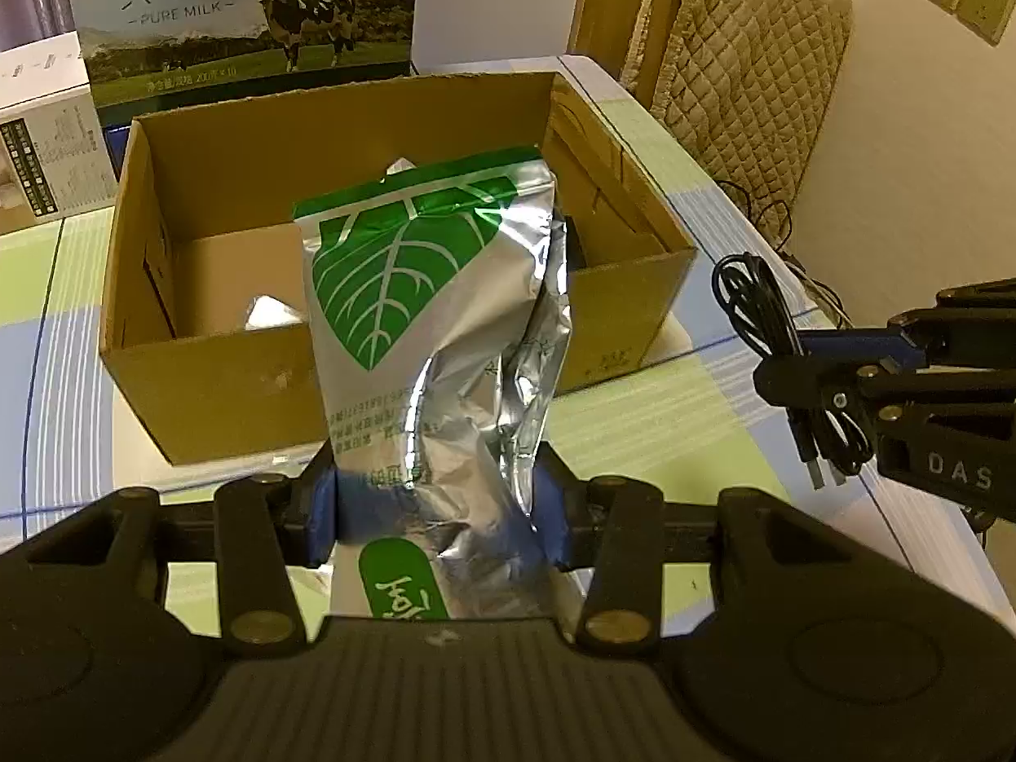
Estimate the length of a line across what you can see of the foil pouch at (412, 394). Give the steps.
True size: about 5.4 cm
Edges: (323, 403), (556, 381)
Apparent size = sqrt((556 - 323)^2 + (403 - 381)^2) = 234 px
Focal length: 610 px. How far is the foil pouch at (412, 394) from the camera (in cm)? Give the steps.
Distance from the camera = focal length * true size / apparent size = 610 * 5.4 / 234 = 14.1 cm
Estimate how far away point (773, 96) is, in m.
0.800
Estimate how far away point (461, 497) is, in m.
0.121
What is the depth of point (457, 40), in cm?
115.4
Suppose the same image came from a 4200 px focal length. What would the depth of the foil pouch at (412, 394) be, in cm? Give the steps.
Distance from the camera = focal length * true size / apparent size = 4200 * 5.4 / 234 = 96.9 cm
